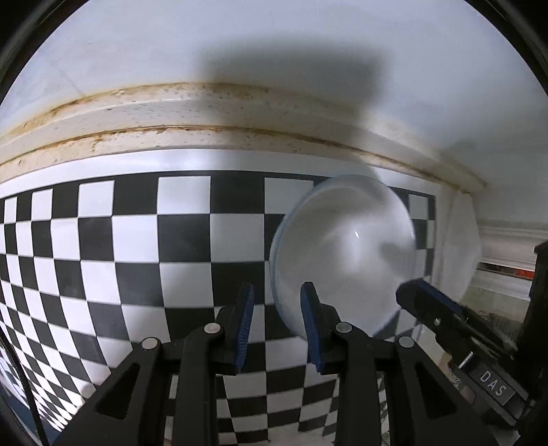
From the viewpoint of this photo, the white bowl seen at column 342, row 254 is 16.5 cm away.
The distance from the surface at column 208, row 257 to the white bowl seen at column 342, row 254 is 10.9 cm.
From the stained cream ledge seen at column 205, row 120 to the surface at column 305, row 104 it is 7.9 cm.
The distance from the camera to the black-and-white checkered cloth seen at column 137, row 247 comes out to 14.6 cm.
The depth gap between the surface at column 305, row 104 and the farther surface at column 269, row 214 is 4.1 cm.
